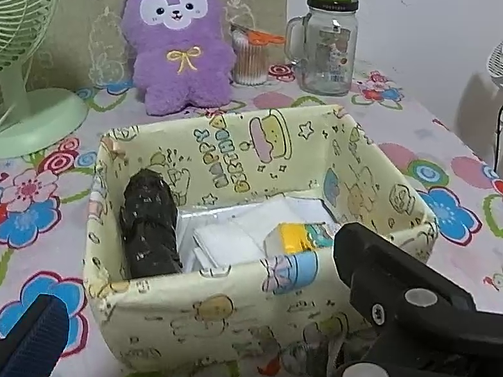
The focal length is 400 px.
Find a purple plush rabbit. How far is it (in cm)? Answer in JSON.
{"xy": [174, 17], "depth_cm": 47.9}
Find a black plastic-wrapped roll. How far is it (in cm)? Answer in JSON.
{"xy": [149, 214], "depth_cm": 26.3}
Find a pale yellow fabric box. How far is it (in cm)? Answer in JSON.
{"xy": [262, 306], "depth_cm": 19.6}
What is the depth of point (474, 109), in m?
0.801
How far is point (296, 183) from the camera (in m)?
0.345
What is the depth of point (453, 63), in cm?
71.5
